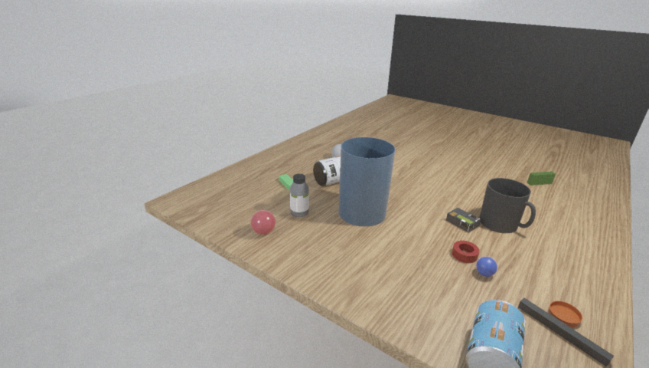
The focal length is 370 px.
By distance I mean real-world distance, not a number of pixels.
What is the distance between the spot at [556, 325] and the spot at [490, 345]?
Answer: roughly 19.3 cm
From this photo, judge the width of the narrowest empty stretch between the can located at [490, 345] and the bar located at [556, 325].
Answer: roughly 7.3 cm
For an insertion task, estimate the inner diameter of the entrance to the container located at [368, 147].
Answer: roughly 12.4 cm
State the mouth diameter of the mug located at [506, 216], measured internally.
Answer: roughly 9.1 cm
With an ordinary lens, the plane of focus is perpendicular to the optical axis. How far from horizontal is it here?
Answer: roughly 61°
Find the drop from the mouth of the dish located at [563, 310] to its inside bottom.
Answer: roughly 0.8 cm
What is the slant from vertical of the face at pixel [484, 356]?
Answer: roughly 0°
